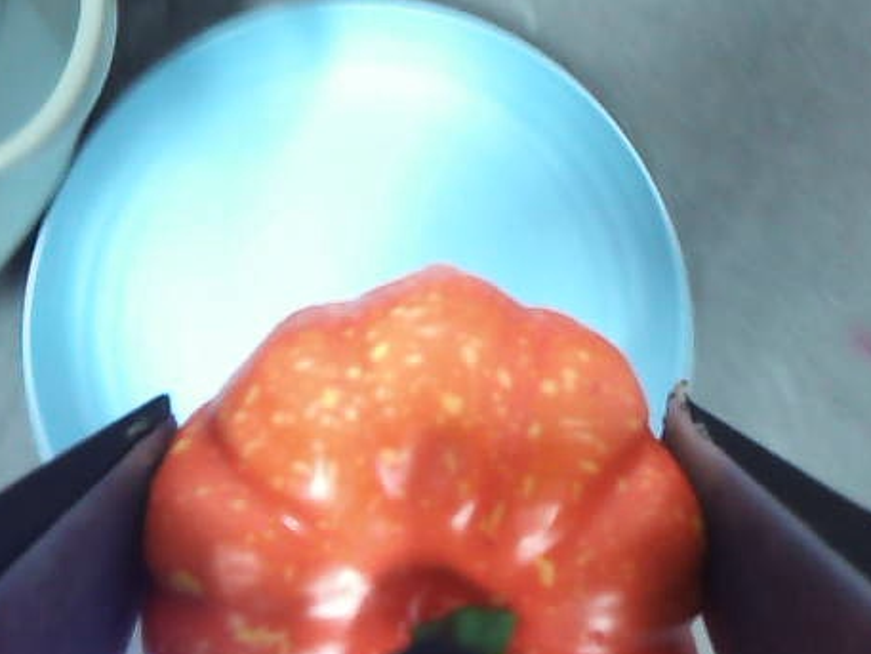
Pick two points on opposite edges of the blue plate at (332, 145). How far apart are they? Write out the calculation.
True size ~ 19.0 cm
Opposite edges: (41, 232), (662, 205)
Size in the image = sqrt((662 - 41)**2 + (232 - 205)**2) = 622 px
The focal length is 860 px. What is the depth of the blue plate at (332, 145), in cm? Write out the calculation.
Distance = focal length * true size / size in the image = 860 * 19.0 / 622 = 26.3 cm
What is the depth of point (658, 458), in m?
0.112
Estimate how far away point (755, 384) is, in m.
0.295
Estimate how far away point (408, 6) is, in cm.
26.8
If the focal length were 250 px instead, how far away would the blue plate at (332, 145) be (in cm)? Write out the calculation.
Distance = focal length * true size / size in the image = 250 * 19.0 / 622 = 7.6 cm
